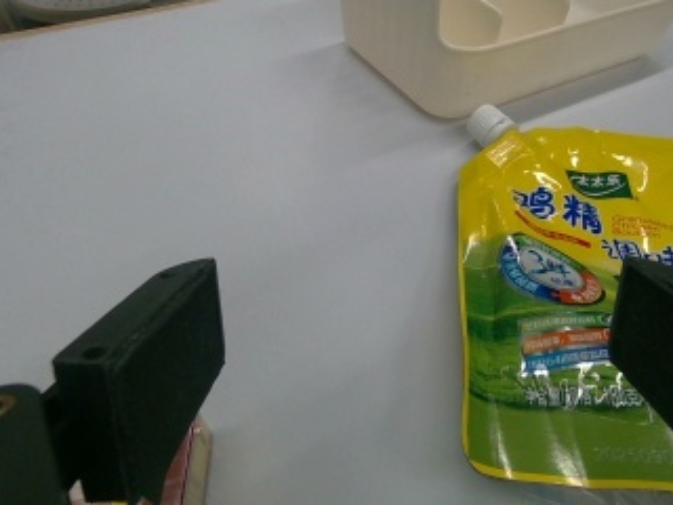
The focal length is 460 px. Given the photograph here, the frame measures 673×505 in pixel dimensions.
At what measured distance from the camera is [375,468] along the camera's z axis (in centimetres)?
14.7

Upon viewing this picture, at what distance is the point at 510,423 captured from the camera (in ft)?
0.429

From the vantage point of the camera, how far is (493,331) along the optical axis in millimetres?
155

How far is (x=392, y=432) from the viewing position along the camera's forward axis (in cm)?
15.4

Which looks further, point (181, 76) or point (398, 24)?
point (181, 76)

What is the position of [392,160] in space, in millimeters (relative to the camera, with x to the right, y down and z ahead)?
(31, -50, 249)

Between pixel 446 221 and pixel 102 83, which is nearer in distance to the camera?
pixel 446 221

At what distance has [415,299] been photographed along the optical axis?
189mm

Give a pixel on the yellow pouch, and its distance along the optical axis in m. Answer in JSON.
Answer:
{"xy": [594, 306], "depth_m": 0.153}

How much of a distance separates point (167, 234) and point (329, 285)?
0.264 ft

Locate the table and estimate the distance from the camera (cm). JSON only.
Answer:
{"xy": [181, 179], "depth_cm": 24.0}

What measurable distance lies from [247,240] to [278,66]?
0.528ft

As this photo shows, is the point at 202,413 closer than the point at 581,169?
Yes

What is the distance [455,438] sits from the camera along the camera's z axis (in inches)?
5.98

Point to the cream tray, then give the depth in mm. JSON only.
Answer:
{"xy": [488, 41], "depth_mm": 247}

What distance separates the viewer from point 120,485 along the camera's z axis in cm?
6.5

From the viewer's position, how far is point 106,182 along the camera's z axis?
0.240 metres

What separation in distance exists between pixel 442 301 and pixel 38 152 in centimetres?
22.8

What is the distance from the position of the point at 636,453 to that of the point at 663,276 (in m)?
0.070

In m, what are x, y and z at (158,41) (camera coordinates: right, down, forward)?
(-0.129, -0.155, 0.341)
